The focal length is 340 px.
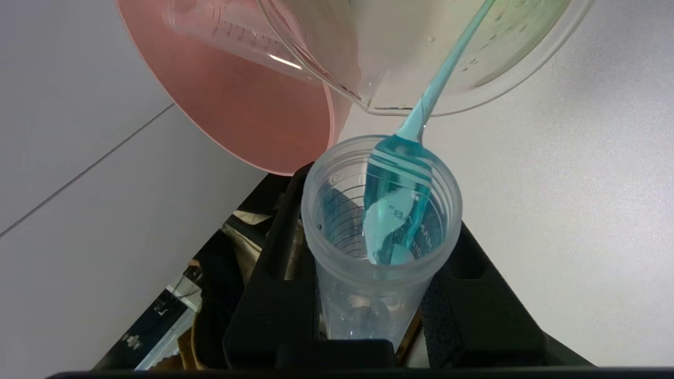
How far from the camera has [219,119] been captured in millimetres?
248

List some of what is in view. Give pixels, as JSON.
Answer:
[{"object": "blue tube", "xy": [381, 210]}, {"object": "thin blue stream", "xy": [439, 83]}]

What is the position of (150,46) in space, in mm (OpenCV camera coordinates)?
(-118, -91, 217)

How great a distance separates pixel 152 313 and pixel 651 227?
259.3 centimetres

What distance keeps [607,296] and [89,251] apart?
1.678 ft

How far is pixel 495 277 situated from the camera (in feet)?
0.25

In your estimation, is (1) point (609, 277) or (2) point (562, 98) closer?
(2) point (562, 98)

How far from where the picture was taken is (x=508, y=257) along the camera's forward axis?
0.966 ft

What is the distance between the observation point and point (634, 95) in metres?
0.16

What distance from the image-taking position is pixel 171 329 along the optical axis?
86.96 inches

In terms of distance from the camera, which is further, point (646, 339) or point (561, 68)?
point (646, 339)

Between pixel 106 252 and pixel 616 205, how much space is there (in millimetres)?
506

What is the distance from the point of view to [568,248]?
0.25 meters

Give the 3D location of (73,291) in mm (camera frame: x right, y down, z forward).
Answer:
(-311, 126, 403)

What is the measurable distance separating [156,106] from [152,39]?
16.0 centimetres

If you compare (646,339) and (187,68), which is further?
(646,339)

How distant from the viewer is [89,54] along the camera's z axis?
10.28 inches

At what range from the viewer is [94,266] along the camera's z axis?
0.41m
